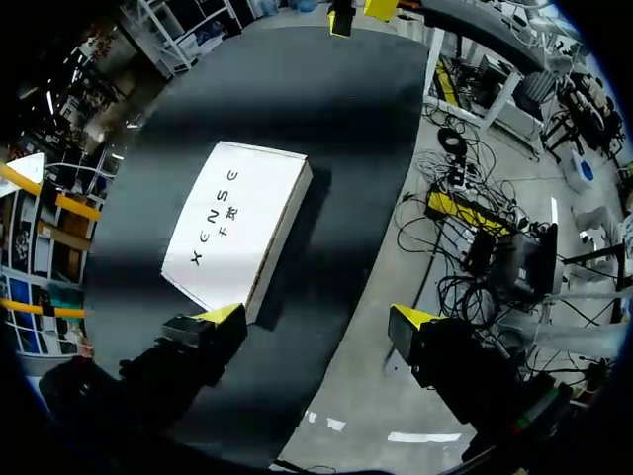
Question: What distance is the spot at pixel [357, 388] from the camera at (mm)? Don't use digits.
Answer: eight hundred nine millimetres

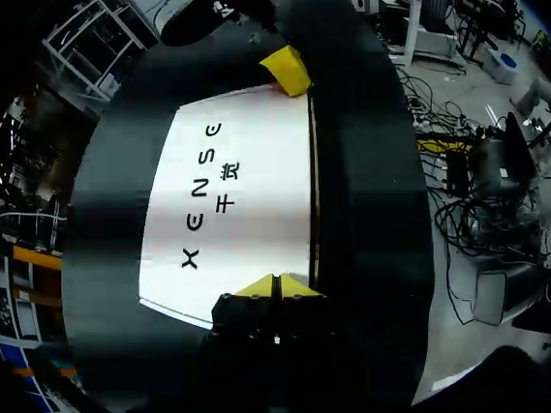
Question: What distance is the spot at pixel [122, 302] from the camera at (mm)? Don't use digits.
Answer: one hundred eighty-six millimetres

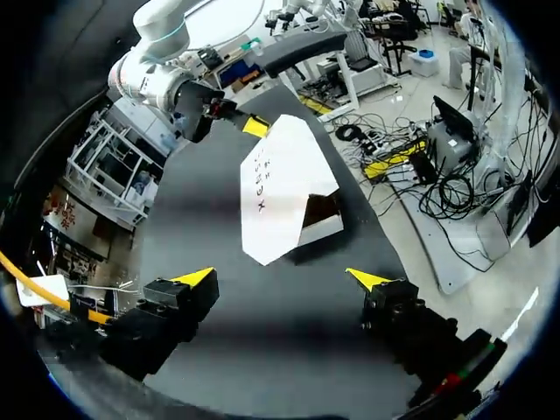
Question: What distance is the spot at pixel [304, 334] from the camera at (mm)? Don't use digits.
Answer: one hundred ninety-six millimetres

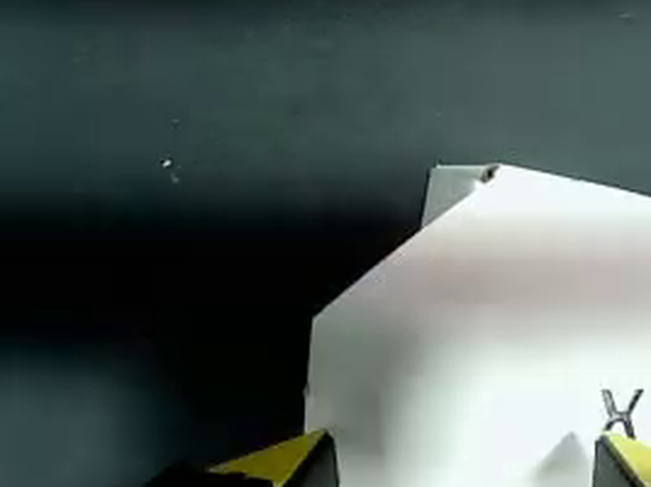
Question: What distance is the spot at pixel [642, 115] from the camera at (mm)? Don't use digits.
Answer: one hundred forty-seven millimetres

